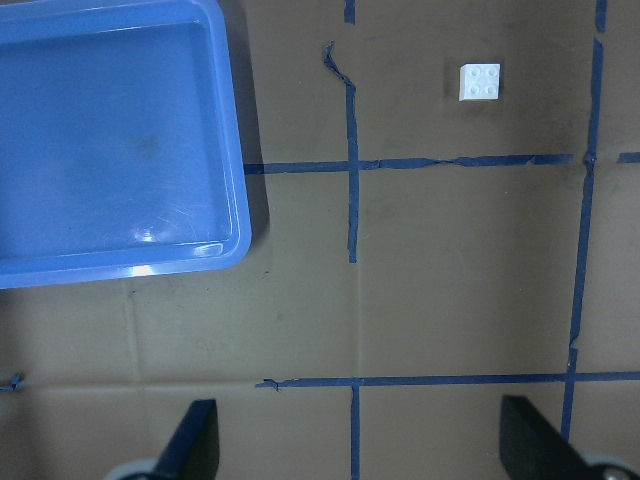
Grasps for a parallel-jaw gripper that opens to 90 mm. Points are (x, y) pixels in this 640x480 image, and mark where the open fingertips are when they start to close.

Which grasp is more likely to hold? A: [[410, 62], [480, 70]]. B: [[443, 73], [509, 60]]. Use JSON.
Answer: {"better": "B", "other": "finger_hits_object"}

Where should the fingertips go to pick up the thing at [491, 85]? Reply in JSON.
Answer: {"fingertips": [[448, 83], [505, 82]]}

